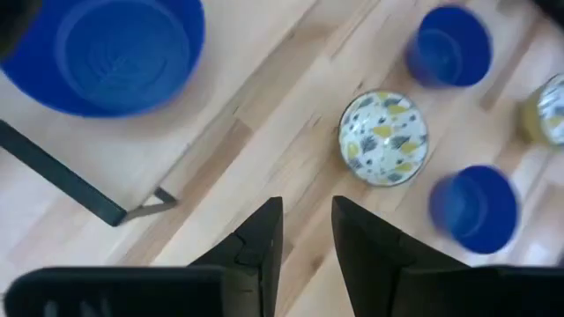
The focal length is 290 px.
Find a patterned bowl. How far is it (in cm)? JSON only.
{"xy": [382, 128], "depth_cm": 40.8}
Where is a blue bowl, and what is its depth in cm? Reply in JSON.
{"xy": [472, 199], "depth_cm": 43.9}
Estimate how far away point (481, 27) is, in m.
0.417
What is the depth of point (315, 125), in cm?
40.4
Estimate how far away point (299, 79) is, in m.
0.406
